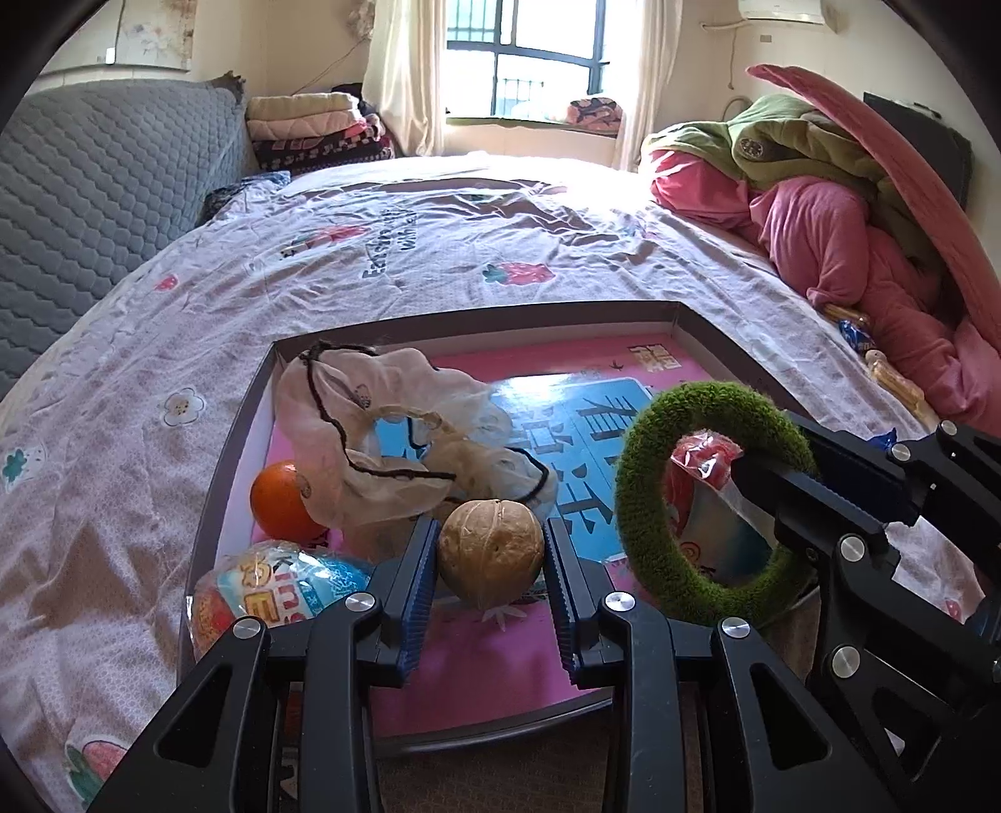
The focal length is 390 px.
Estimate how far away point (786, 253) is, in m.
0.470
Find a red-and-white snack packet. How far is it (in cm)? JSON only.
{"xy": [707, 500], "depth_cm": 11.3}
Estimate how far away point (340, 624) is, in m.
0.067
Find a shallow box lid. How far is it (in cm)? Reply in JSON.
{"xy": [701, 325], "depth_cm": 25.1}
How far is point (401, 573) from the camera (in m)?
0.088
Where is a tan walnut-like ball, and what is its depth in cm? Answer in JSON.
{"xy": [490, 550], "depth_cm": 10.0}
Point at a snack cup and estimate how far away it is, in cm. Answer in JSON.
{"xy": [276, 588], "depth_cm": 8.4}
